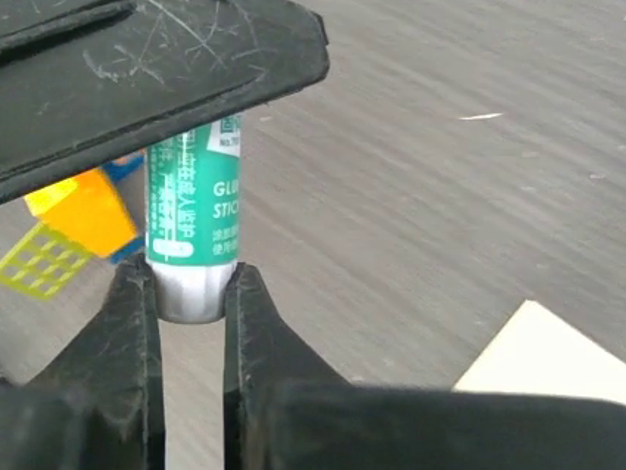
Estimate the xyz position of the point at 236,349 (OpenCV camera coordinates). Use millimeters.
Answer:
(-11, 16, 92)

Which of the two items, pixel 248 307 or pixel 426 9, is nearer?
pixel 248 307

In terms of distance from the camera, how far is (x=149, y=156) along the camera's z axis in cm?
11.7

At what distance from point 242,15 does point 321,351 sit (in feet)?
1.159

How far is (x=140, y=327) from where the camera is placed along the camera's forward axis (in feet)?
0.321

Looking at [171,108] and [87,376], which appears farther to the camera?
[171,108]

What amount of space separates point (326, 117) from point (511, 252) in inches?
6.47

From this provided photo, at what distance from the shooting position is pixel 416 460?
0.034 metres

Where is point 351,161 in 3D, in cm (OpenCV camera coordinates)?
(2.7, -5.5, 47.7)

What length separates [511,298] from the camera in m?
0.428

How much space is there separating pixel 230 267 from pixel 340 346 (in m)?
0.321

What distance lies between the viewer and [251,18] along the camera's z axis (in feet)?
0.345

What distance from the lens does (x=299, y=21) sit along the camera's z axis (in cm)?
10.7

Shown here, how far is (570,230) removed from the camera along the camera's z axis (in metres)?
0.435

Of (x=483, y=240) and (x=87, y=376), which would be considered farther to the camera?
(x=483, y=240)

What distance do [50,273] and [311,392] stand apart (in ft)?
1.459

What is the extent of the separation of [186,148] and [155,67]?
1.7cm

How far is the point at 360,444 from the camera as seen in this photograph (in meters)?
0.034

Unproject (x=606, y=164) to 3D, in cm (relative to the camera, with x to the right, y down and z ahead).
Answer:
(18.8, -4.7, 44.4)

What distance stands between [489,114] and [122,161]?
281 millimetres

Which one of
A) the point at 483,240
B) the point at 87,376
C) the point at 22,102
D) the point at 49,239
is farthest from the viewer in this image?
the point at 483,240

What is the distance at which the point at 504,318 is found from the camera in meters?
0.425

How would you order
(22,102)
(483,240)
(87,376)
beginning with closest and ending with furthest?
(87,376) → (22,102) → (483,240)
